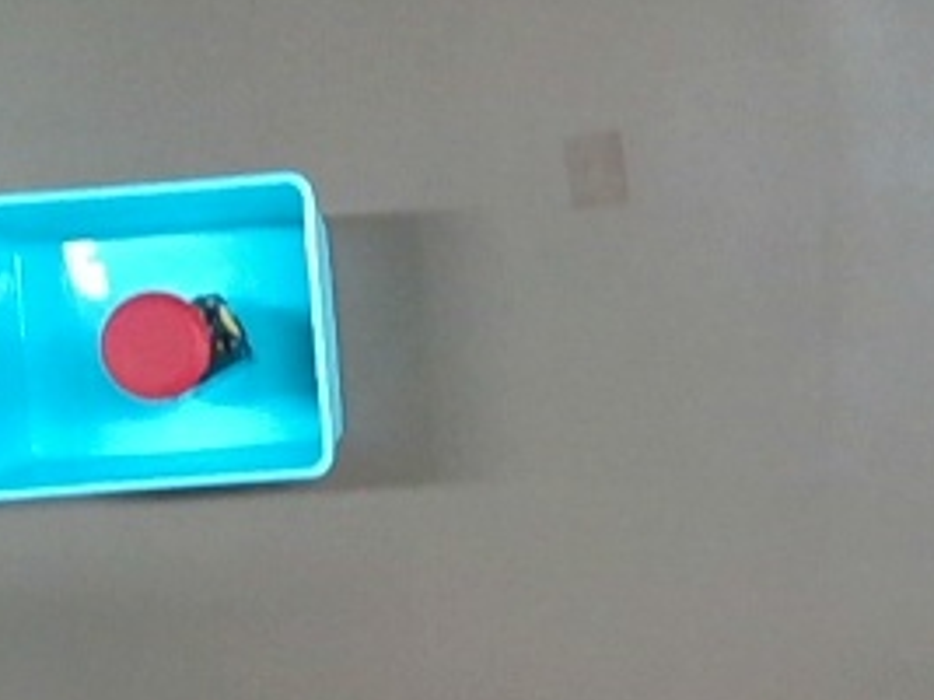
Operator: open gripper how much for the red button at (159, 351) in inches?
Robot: 1.5
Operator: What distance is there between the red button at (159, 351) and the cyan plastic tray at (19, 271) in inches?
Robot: 4.4
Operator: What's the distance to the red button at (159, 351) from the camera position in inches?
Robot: 18.7
